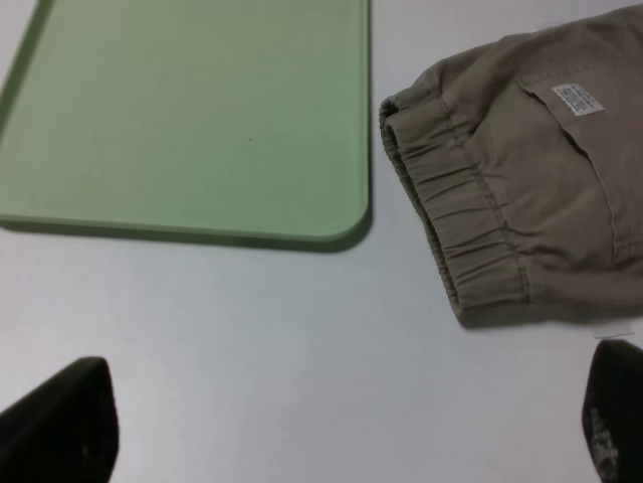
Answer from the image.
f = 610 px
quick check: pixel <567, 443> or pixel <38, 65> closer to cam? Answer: pixel <567, 443>
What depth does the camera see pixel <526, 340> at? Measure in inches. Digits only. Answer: 15.2
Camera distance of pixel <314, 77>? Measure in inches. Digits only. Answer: 19.3
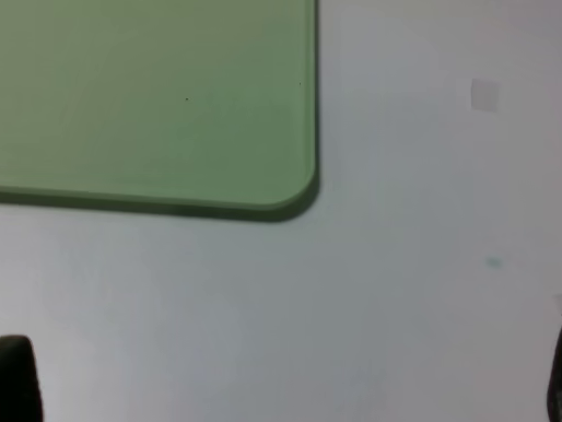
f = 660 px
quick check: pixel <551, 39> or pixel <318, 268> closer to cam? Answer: pixel <318, 268>
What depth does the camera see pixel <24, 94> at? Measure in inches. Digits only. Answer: 17.2
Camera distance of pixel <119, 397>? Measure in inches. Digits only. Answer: 13.5
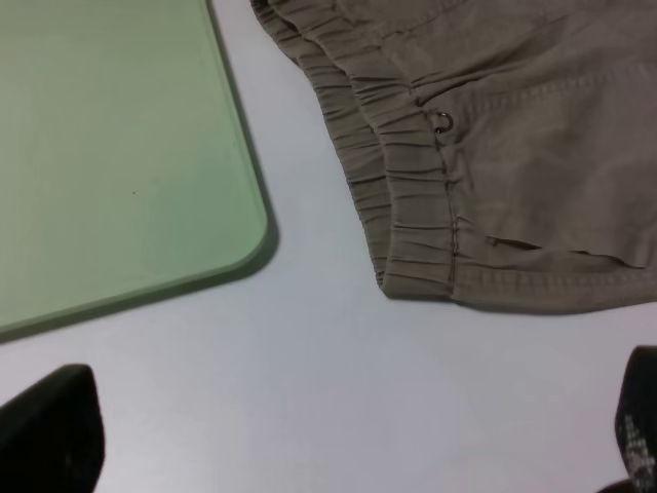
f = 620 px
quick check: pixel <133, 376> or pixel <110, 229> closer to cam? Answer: pixel <133, 376>
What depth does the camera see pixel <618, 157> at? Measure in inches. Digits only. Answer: 16.8
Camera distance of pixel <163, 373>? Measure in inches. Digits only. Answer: 14.7
